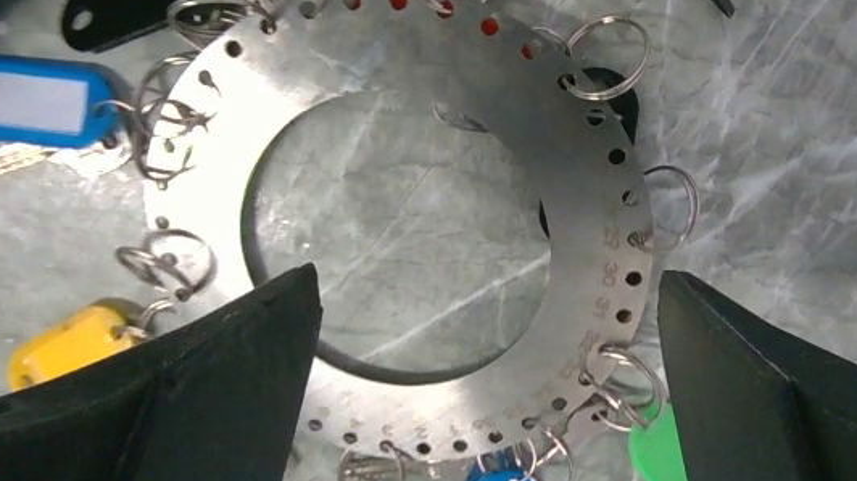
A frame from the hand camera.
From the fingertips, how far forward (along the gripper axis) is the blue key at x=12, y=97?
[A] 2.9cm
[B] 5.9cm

[B] 5.9cm

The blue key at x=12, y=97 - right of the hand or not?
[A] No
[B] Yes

[A] No

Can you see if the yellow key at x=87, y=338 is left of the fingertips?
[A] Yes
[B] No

[A] Yes

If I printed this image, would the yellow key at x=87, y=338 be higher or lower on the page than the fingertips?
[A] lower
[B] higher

[A] lower

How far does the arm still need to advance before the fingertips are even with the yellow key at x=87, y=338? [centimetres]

1.9cm

